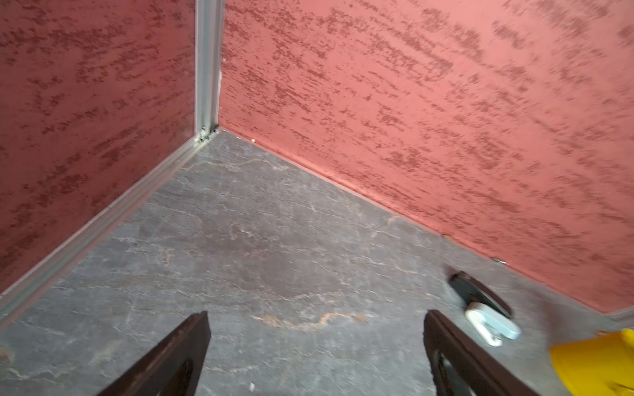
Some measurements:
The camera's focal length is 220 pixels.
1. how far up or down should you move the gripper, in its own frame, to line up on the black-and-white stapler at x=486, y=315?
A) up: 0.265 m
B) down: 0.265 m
B
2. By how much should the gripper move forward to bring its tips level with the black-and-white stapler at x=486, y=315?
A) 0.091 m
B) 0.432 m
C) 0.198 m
C
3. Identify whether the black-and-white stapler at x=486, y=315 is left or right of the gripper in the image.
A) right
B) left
A
